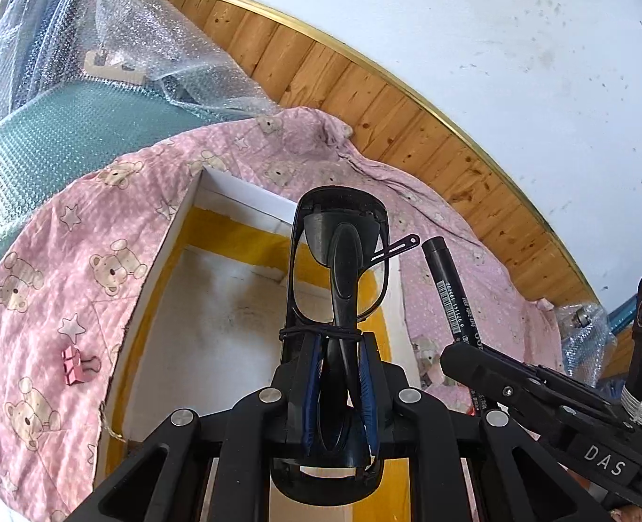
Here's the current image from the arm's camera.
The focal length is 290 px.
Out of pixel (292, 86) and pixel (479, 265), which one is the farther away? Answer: pixel (479, 265)
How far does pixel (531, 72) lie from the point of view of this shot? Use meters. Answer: 0.402
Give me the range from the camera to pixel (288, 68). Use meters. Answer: 0.539
